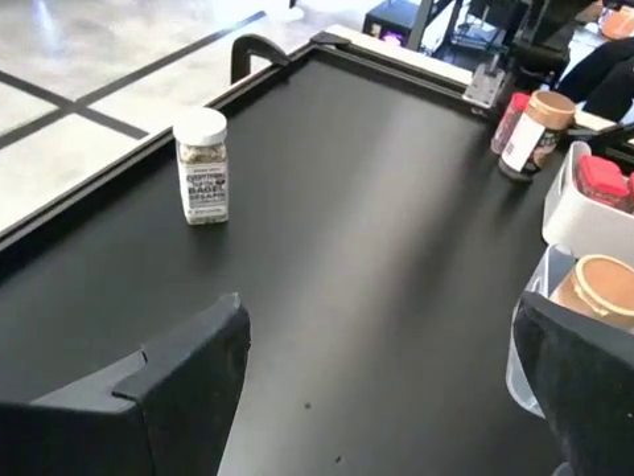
Query: Which one is deeper in the image, the surface at x=540, y=159 or the surface at x=108, y=355?
A. the surface at x=108, y=355
B. the surface at x=540, y=159
Result: B
Query: Tell me the distance from the camera to the surface at x=169, y=167.
A. 708 millimeters
B. 505 millimeters
Result: B
Query: How far would I have to move to get from the surface at x=169, y=167 to the surface at x=315, y=196 in a straight line?
A. 171 millimeters
B. 364 millimeters
C. 777 millimeters
Result: A
Query: Can you tell how far the surface at x=292, y=444 is from the camera?
A. 45 millimeters
B. 305 millimeters
C. 86 millimeters
D. 162 millimeters
Result: B
